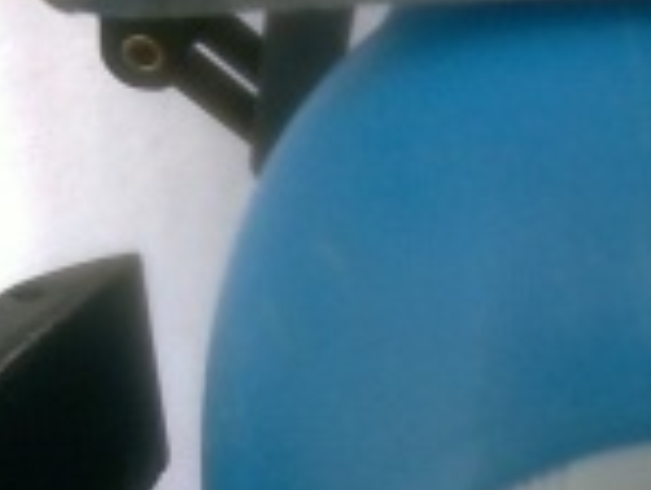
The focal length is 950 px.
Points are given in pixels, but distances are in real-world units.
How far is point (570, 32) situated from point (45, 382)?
0.171 ft

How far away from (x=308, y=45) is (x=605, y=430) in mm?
73

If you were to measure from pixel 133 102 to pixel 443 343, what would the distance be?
0.21 meters

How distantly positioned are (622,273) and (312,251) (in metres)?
0.03

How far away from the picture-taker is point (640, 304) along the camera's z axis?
6.4 centimetres

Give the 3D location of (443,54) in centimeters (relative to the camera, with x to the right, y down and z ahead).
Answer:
(0.9, -1.5, 7.4)

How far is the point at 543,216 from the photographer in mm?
67

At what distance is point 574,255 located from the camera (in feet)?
0.21

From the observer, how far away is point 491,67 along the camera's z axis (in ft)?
0.23

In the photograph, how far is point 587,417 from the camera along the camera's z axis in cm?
6.3

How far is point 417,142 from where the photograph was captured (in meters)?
0.07

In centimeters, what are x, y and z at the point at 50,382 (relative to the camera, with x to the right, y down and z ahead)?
(-2.3, 1.2, 8.5)

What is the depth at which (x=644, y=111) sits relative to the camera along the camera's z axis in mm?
67

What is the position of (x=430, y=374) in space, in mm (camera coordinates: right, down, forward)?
(8, 10, 72)

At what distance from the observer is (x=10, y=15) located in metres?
0.27

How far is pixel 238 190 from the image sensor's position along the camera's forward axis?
0.27 m

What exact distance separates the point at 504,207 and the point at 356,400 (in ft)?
0.09

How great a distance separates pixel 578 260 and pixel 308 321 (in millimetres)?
32
